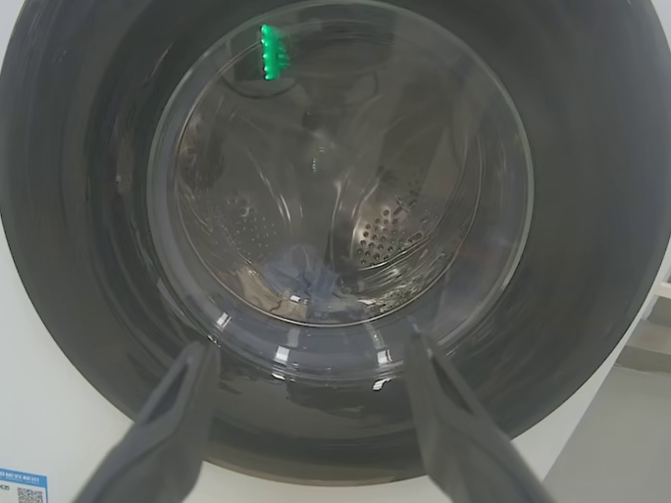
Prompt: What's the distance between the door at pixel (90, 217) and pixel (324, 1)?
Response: approximately 219 mm

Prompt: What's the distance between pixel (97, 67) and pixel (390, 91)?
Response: approximately 195 mm

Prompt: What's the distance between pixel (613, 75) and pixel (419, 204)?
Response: approximately 153 mm

